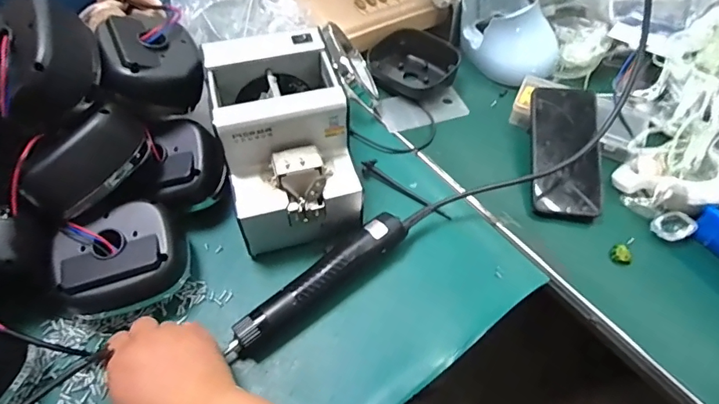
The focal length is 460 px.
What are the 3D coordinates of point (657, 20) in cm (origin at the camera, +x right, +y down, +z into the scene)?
(42.2, -25.8, 65.6)

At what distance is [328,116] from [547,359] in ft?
2.360

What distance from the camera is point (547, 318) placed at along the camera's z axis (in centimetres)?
88.6

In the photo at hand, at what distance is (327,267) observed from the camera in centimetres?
45.9

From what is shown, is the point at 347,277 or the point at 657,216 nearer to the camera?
the point at 347,277

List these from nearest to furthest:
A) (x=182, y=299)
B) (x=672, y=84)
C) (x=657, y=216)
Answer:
(x=182, y=299)
(x=657, y=216)
(x=672, y=84)

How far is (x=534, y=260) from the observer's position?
0.502m

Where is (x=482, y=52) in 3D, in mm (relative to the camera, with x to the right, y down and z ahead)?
(176, -214, 662)

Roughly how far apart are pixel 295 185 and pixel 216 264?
13.6 cm

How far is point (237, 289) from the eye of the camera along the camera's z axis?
48.2 cm

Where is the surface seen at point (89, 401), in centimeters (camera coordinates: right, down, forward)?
(-24.4, 18.0, 41.7)

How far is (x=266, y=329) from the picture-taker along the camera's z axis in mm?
433

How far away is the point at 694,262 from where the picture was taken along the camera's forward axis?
1.732 feet

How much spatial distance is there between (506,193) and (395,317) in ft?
0.665

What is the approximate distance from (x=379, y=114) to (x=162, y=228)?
1.028 ft

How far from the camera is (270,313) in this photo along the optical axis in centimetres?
43.6

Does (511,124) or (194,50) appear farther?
(511,124)

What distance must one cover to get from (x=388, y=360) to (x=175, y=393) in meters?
0.192

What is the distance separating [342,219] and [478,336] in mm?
179

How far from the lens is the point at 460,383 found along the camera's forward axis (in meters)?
0.949

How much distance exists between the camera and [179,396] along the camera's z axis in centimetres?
34.8

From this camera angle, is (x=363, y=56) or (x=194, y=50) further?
(x=363, y=56)

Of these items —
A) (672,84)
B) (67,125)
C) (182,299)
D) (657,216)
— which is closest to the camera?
(67,125)
